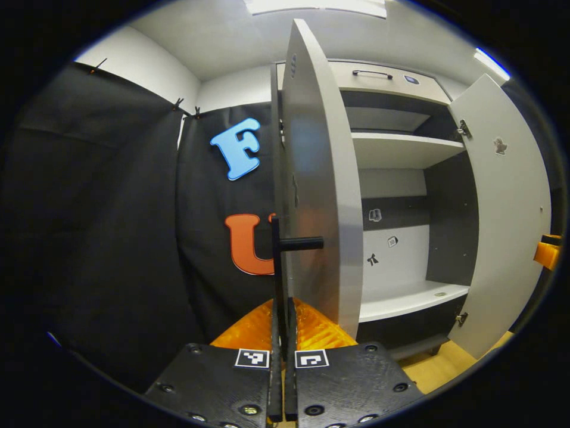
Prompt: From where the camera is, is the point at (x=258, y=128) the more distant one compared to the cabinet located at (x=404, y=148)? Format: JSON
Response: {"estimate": true}

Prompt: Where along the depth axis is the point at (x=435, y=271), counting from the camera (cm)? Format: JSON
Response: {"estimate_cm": 50.2}

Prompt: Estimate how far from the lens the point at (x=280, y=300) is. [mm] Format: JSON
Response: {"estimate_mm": 119}

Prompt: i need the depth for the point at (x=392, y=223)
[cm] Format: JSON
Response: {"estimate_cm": 58.6}

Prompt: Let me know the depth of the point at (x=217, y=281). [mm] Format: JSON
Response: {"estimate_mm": 790}

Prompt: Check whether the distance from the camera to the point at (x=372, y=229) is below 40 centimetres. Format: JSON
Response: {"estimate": false}

